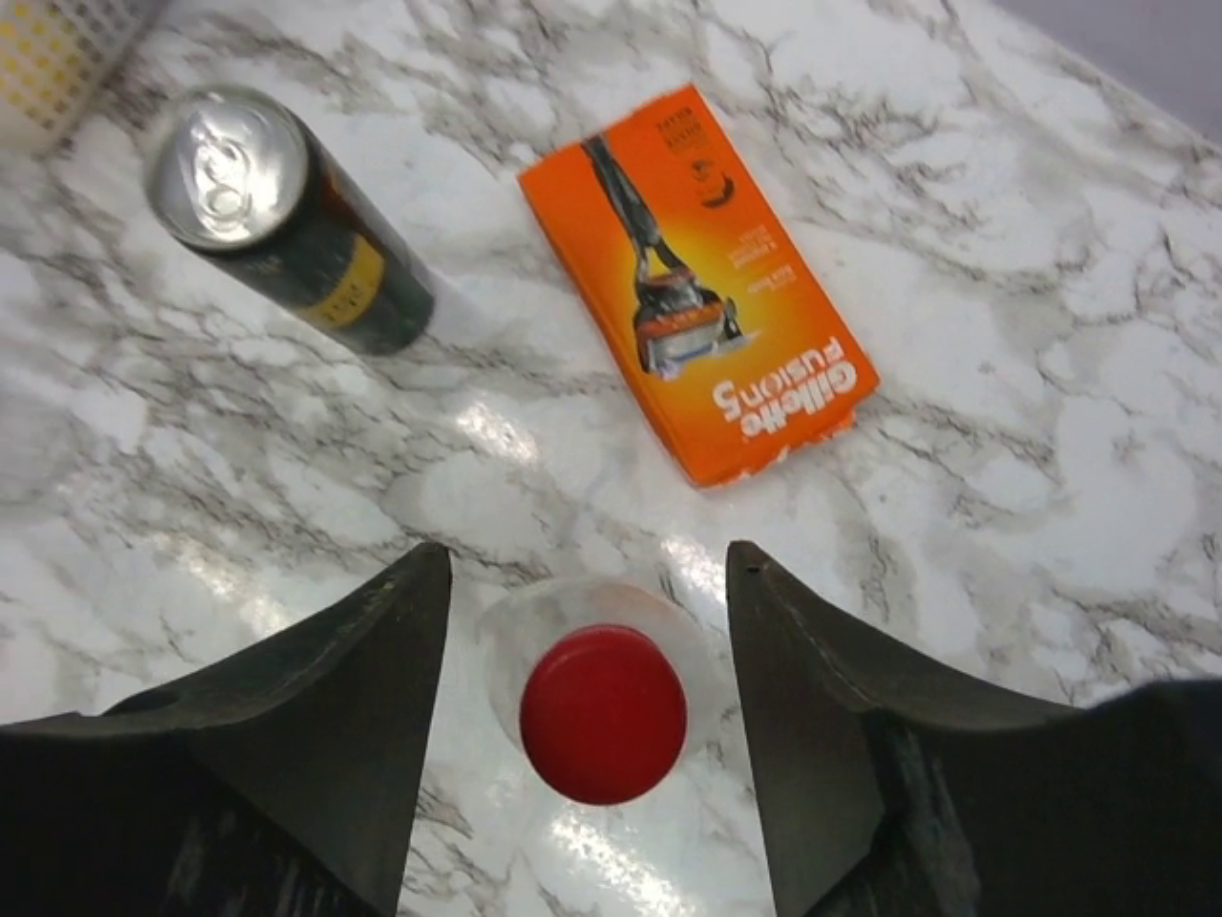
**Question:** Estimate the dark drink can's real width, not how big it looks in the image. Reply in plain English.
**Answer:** Around 5.1cm across.

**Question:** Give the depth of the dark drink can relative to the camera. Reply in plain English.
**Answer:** Roughly 23.5cm.

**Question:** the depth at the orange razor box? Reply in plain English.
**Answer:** 35.7cm.

